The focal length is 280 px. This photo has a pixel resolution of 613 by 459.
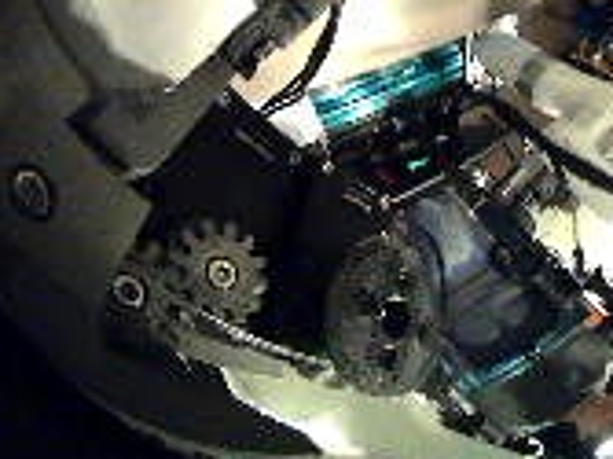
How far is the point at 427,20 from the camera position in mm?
261

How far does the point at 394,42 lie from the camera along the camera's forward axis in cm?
28.5

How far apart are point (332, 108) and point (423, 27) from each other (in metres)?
0.238

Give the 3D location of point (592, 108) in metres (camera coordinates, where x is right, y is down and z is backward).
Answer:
(0.392, -0.093, -0.257)

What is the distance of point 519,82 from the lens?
35.2 cm

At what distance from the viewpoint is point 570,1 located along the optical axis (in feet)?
3.060

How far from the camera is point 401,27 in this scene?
26.7 centimetres

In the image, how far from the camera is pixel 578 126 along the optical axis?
283mm

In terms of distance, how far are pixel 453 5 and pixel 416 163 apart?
358mm

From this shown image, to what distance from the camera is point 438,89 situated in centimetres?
49.1

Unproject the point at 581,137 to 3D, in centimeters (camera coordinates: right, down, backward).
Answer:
(37.3, -5.9, -28.4)

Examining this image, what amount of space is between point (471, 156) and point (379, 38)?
11.23 inches

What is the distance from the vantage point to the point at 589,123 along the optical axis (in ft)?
0.876

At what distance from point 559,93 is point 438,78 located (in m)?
0.243

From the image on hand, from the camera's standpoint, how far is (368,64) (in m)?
0.311

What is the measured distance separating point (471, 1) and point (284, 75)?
0.278m

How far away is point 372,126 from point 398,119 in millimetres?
59

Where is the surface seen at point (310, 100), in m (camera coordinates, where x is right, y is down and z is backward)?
(0.001, -0.203, -0.450)
